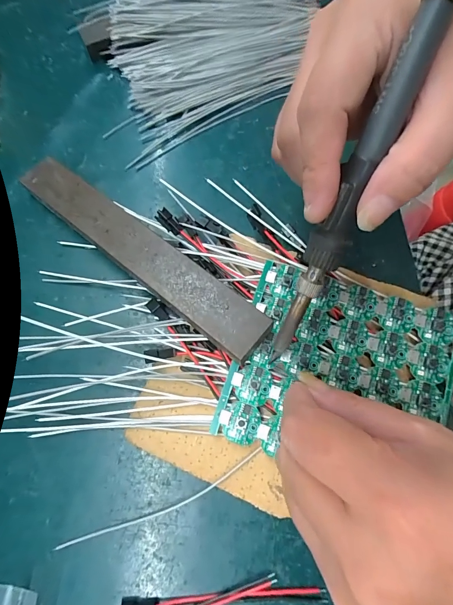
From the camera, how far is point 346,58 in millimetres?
128

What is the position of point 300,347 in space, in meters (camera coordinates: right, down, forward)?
(0.043, 0.026, 0.198)

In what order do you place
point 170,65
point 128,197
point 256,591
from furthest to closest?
point 170,65, point 128,197, point 256,591

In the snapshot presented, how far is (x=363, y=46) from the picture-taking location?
0.125 metres

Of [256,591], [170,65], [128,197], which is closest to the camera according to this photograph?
[256,591]

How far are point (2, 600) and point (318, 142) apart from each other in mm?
256

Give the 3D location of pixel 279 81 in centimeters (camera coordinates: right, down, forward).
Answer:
(4.5, -18.7, 28.8)

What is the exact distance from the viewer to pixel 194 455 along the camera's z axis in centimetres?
19.3

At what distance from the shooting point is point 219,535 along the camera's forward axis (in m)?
0.180

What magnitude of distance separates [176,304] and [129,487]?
0.106 m

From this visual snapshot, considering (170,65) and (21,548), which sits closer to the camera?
(21,548)

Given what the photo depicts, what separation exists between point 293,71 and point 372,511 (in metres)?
0.319

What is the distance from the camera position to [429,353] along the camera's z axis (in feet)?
0.627

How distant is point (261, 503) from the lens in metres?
0.183

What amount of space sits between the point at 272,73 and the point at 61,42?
0.197m

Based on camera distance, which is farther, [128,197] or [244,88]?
[244,88]

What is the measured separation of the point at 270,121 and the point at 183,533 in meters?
0.294

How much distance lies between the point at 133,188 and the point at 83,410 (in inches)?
6.37

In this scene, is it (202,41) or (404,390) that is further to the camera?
(202,41)

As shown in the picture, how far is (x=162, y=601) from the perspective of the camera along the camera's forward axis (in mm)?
172

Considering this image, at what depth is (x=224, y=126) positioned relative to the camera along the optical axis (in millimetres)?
277

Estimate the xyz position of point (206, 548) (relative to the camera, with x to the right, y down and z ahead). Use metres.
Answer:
(-0.011, 0.129, 0.179)

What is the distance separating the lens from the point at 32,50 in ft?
1.023
